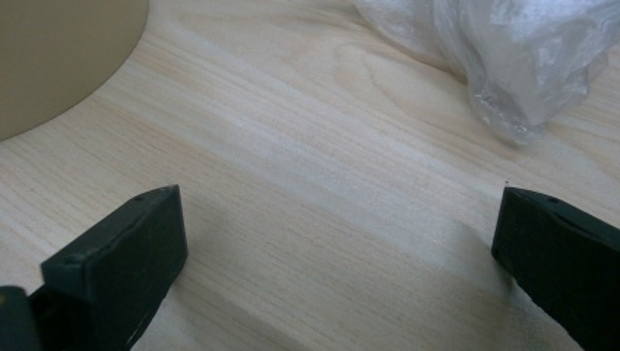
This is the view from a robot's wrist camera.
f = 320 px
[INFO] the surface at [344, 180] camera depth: 4.3 inches
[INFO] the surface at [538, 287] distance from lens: 2.8 inches
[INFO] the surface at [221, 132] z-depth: 4.7 inches
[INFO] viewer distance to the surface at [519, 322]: 3.5 inches
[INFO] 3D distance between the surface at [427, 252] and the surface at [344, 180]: 1.4 inches
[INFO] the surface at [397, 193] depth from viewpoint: 4.2 inches
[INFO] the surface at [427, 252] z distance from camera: 3.9 inches
